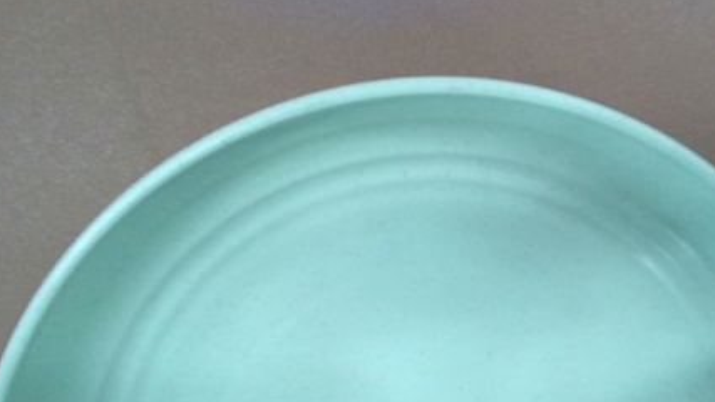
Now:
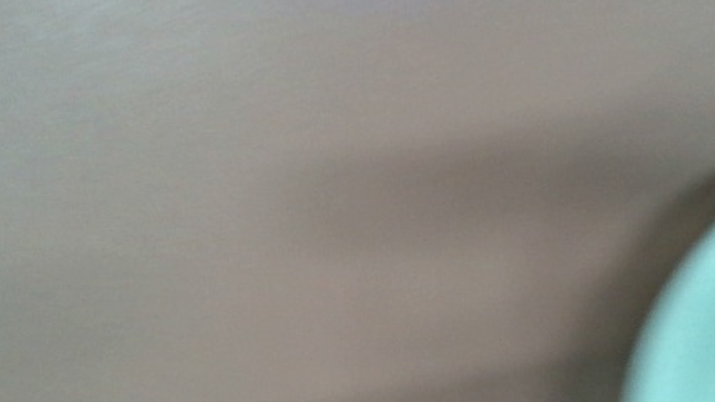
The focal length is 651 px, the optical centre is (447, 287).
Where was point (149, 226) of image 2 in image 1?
out of view
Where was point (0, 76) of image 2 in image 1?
out of view
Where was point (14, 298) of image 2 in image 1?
out of view
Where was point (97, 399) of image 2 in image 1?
out of view
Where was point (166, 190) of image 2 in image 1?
out of view
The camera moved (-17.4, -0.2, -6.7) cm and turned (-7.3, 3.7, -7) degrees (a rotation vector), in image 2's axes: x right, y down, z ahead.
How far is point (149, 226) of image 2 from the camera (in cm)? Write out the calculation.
Same point in image 1: out of view, so can't triangulate
Estimated depth: about 19.9 cm
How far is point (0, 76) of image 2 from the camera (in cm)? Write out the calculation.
Same point in image 1: out of view, so can't triangulate
Estimated depth: about 18.3 cm
